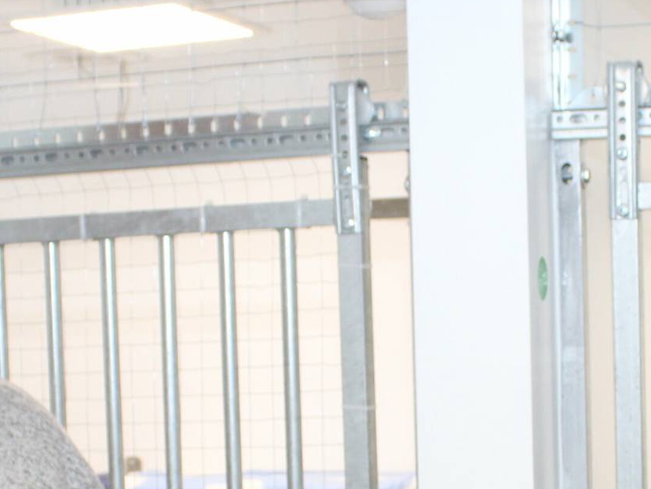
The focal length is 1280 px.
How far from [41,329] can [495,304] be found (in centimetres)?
369

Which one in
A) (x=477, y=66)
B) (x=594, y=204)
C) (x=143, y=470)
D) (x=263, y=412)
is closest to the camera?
(x=477, y=66)

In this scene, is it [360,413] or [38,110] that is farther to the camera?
[38,110]

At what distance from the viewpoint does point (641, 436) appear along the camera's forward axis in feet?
7.00

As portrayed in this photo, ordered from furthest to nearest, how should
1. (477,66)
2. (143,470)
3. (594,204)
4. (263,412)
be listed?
(263,412) → (143,470) → (594,204) → (477,66)

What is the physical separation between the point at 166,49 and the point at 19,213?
3.11ft

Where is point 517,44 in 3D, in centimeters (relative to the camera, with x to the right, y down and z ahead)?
(32, -33, 211)

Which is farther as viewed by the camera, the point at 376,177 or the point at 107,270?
the point at 376,177

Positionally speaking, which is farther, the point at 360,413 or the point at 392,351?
the point at 392,351

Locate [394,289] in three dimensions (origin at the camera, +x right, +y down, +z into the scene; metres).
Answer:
(0.27, 0.18, 4.95)

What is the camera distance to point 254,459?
5425mm

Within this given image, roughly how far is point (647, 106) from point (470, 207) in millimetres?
343

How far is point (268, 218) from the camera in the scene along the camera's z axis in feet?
7.57

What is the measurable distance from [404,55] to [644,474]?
139 cm

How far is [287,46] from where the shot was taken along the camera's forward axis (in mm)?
5093

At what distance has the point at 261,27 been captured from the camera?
3.89m

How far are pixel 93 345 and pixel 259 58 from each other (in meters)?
1.44

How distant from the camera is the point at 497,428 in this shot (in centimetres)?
213

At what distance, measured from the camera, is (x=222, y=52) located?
5439 mm

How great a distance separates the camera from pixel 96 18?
386cm

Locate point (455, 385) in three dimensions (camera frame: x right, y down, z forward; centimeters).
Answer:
(22, 24, 216)

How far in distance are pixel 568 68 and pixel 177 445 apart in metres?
1.00

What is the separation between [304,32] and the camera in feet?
16.9
